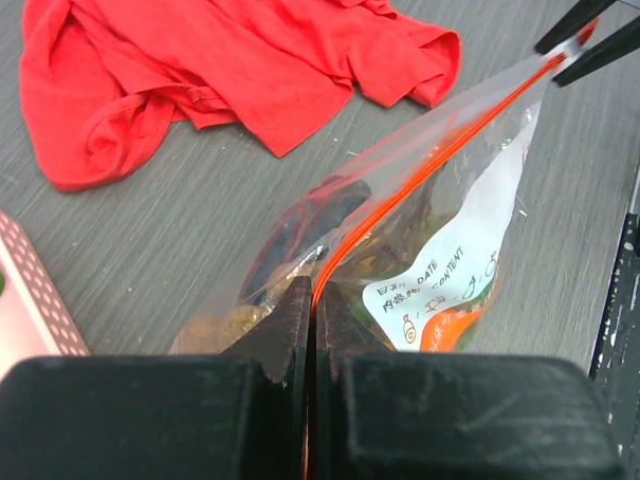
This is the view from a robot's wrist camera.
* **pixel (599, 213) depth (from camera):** 41.0 cm
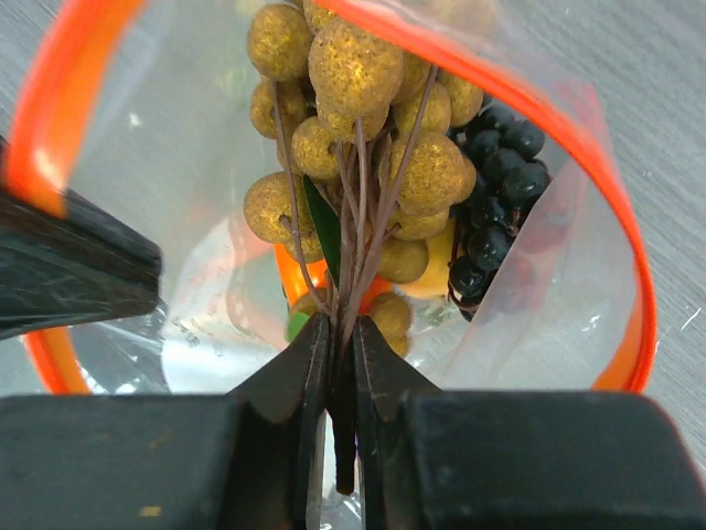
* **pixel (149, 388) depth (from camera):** 38.5 cm
